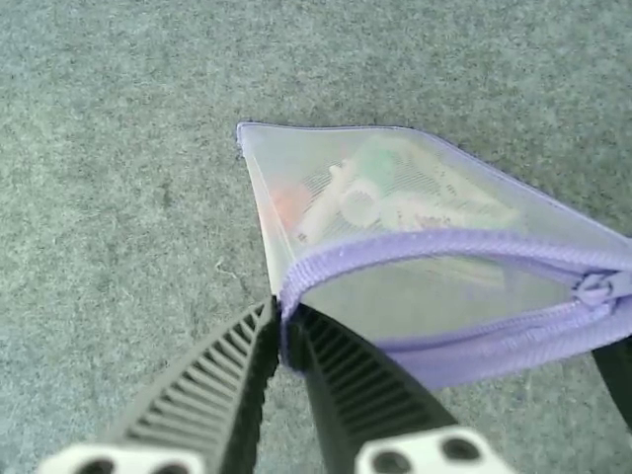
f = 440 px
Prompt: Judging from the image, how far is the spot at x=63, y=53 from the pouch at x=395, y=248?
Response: About 31.3 centimeters.

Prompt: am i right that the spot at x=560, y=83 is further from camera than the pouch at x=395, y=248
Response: Yes.

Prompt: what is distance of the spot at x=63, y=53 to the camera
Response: About 31.6 centimeters.

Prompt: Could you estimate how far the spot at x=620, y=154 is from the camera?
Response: About 32.3 centimeters.

